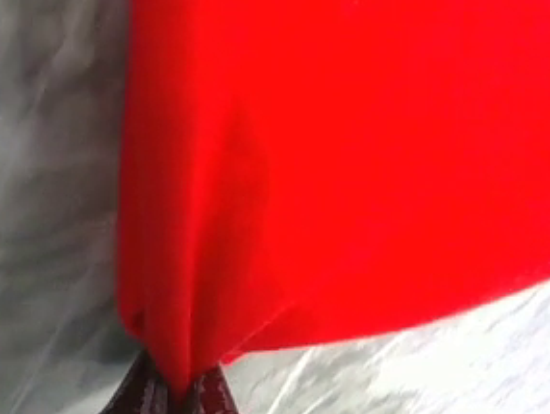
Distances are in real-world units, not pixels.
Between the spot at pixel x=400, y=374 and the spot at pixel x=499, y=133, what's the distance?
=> 0.083 m.
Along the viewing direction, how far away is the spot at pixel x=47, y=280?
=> 0.124 m.
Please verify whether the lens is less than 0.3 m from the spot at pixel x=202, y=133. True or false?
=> True.
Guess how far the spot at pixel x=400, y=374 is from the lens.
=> 0.229 m.
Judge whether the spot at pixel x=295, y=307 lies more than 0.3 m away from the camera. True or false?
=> False.
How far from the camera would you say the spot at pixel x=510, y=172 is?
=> 0.194 m.
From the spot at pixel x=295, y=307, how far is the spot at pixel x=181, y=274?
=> 0.037 m.
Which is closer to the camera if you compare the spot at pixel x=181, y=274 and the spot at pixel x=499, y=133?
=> The spot at pixel x=181, y=274.
